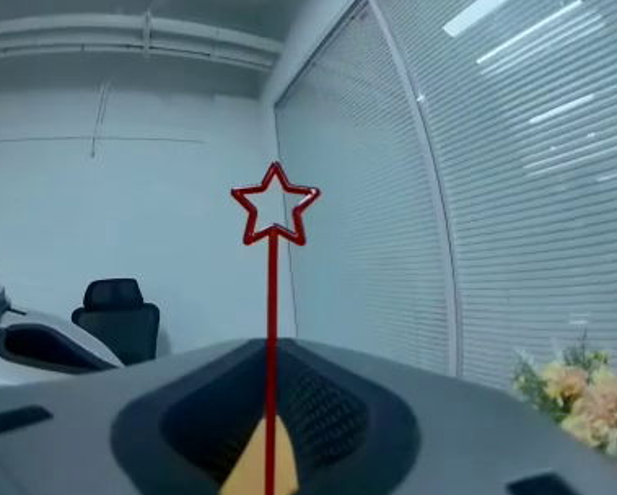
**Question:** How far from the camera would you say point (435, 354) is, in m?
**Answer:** About 0.859 metres.

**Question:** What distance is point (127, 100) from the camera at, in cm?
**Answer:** About 139.7 centimetres.

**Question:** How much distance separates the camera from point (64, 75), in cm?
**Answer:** About 110.7 centimetres.

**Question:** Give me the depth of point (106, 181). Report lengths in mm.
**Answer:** About 1311 millimetres.

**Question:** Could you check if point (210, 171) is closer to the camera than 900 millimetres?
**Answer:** No.

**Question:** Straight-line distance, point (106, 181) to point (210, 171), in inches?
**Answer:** About 30.3 inches.

